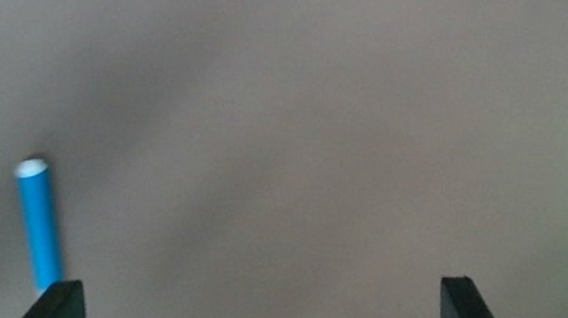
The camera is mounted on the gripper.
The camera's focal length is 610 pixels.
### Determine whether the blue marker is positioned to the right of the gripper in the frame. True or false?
false

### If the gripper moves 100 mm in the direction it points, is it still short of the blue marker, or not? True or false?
true

